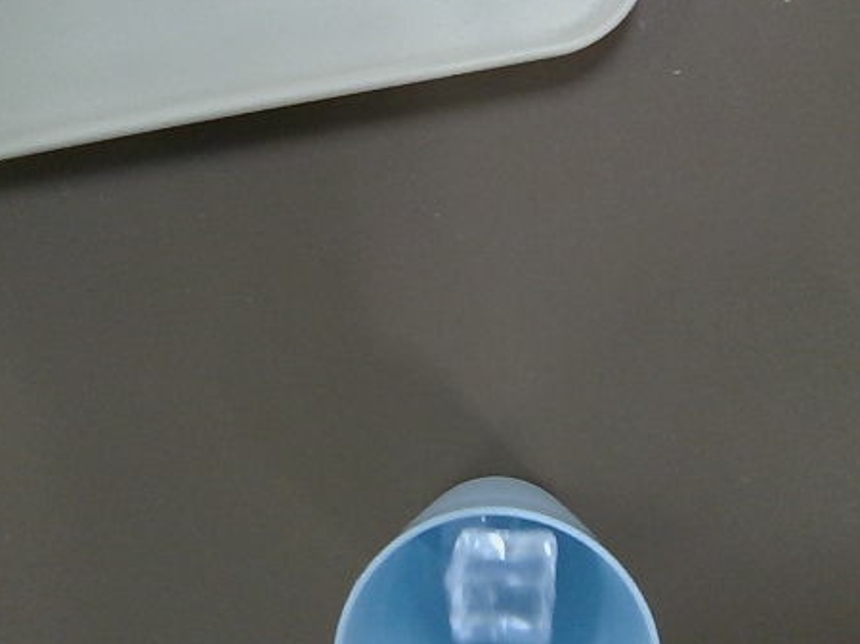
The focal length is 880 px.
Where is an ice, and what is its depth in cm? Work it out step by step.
Pixel: (503, 568)
Opposite edges: (445, 586), (554, 591)
Span in pixels = √((554 − 445)² + (591 − 586)²) = 109 px
Physical span ≈ 3.3 cm
Distance from the camera = focal length × physical span / span in pixels = 880 × 3.3 / 109 = 26.6 cm
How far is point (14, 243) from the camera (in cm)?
30.6
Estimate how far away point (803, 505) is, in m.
0.28
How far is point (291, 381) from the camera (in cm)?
29.6
